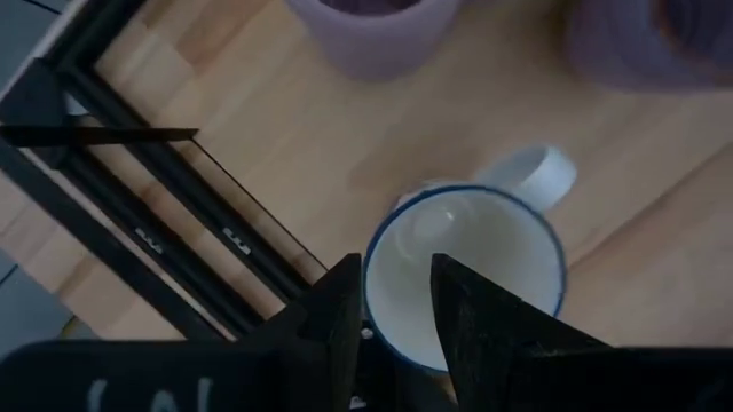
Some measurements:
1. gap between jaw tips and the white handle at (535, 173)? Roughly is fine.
About 82 mm.
